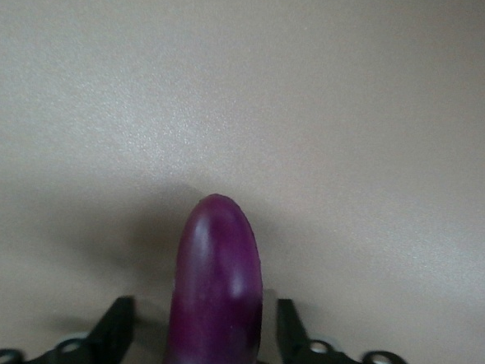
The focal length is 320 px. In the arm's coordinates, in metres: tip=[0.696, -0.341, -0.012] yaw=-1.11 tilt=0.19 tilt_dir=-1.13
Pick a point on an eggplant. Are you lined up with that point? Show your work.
Eggplant: pixel (214, 335)
Going straight down, the gripper lands at: (204, 311)
Error right in the image ≈ 0.000 m
Error up in the image ≈ 0.009 m (measured parallel to the ground, though from here the point appears below the landing spot)
Image right, in the arm's axes = (cos(yaw), sin(yaw)) = (cos(-1.11), sin(-1.11)) = (0.445, -0.896)
Image up, in the arm's axes = (-sin(yaw), cos(yaw)) = (0.896, 0.445)
Move = error right · image right + error up · image up = 0.000 · (0.445, -0.896) + 0.009 · (0.896, 0.445) = (0.008, 0.004) m
Goal = tip + move = (0.696, -0.341) + (0.008, 0.004) = (0.704, -0.337) m
Length of the move = √(0.008² + 0.004²) = 0.009 m
Lined up (within 0.02 m)? 0.009 < 0.02, so yes
